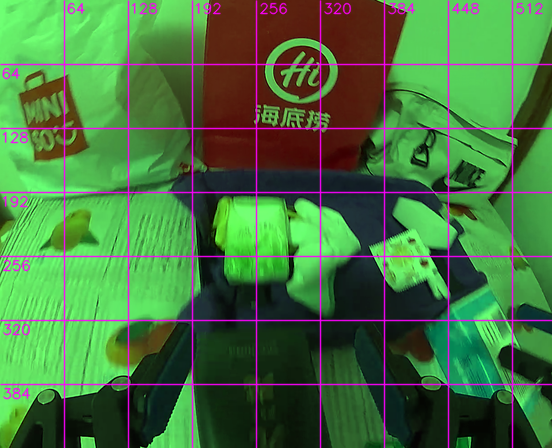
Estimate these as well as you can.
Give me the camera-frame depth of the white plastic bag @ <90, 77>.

About 0.19 meters

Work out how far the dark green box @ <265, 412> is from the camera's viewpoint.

About 0.13 meters

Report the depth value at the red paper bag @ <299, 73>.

About 0.30 meters

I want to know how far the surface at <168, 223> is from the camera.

About 0.30 meters

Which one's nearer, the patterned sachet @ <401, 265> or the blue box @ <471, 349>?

The blue box

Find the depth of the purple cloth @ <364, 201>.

About 0.38 meters

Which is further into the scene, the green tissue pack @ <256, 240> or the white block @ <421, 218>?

The white block

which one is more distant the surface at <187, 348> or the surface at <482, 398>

The surface at <187, 348>

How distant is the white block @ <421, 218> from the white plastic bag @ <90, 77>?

About 0.40 meters

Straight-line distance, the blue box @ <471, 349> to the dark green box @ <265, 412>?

About 0.20 meters

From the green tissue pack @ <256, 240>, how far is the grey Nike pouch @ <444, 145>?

About 0.34 meters

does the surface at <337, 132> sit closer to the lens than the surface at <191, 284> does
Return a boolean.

False

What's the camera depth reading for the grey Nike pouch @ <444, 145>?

About 0.37 meters

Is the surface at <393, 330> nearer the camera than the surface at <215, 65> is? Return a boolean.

True

